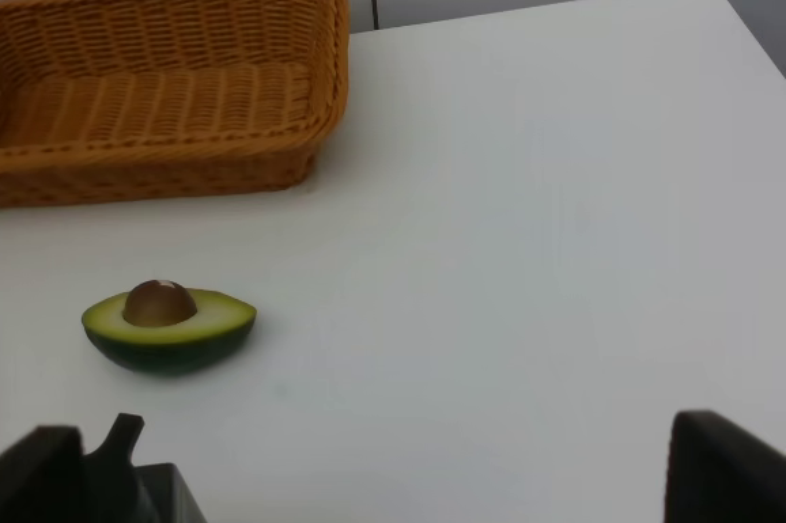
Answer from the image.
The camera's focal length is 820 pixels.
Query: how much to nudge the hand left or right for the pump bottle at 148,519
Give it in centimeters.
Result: 7.2 to the left
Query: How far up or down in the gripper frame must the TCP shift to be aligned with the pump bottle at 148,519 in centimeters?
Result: 11.6 down
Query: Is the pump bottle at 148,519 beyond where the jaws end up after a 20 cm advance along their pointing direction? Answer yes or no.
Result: no
